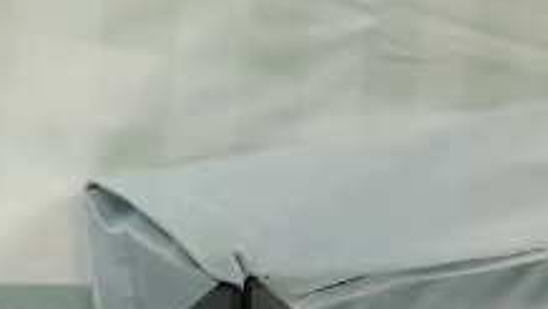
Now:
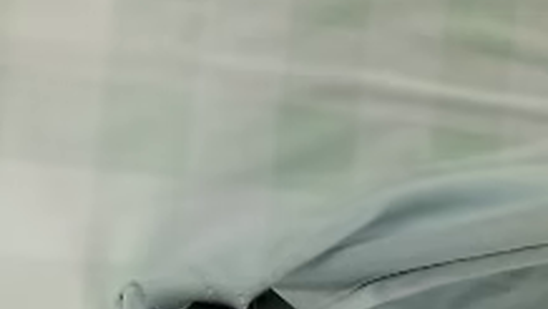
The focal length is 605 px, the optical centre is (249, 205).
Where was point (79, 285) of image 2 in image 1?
out of view
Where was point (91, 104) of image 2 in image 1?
out of view
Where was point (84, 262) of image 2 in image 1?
out of view
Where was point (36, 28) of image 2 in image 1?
out of view
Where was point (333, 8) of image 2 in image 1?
out of view
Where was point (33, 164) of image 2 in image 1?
out of view
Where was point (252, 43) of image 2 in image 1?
out of view
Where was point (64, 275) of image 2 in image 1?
out of view
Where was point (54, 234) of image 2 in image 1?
out of view
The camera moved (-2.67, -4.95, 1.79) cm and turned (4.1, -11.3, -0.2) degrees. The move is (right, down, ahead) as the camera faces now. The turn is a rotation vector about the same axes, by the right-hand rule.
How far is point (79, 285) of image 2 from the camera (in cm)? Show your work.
Match in image 1: out of view, so can't triangulate
Depth ≈ 25.9 cm
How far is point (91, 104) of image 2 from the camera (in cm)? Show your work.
Match in image 1: out of view, so can't triangulate
Depth ≈ 26.0 cm
